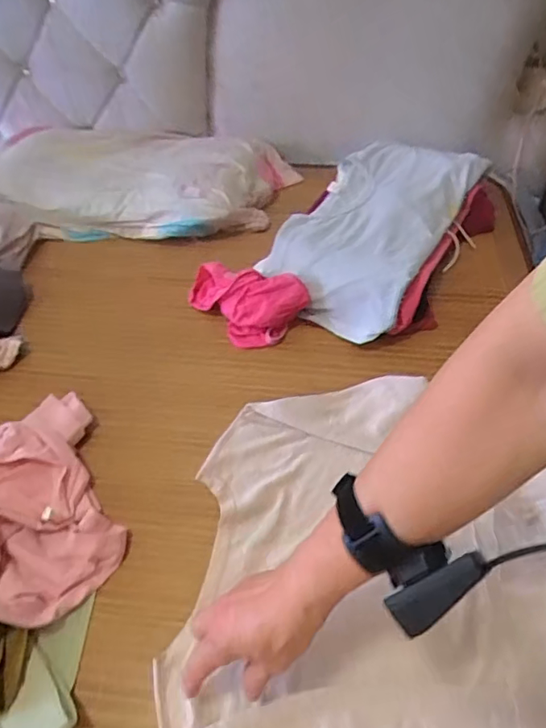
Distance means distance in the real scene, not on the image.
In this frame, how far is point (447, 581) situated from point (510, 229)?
0.80 meters

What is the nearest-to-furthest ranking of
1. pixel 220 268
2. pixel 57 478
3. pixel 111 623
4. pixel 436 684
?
pixel 436 684 → pixel 111 623 → pixel 57 478 → pixel 220 268

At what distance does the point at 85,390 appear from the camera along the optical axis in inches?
28.38

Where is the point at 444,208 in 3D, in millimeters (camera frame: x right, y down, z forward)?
(288, -260, 883)

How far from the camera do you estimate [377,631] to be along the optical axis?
1.612 feet

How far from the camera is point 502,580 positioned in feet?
1.74

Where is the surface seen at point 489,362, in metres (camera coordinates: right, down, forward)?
(0.119, -0.001, 0.290)

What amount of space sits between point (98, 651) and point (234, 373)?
369 millimetres

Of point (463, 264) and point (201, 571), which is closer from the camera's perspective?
point (201, 571)

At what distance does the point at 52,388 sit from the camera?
0.72 metres

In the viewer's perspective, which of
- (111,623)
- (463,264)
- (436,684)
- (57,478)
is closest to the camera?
(436,684)

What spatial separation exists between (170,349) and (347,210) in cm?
37.8

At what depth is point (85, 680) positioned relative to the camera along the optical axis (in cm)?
48.1

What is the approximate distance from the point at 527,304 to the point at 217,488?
0.42 metres

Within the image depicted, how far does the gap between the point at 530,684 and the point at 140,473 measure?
1.469 ft

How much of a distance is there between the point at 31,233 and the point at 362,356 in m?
0.62

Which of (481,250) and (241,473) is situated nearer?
(241,473)

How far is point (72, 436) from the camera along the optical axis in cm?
63.9

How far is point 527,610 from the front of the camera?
0.50 metres

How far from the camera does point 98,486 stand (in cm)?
61.8

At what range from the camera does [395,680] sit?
462mm

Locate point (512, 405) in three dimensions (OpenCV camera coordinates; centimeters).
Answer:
(12.9, 2.2, 28.3)

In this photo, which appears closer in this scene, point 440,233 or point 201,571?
point 201,571
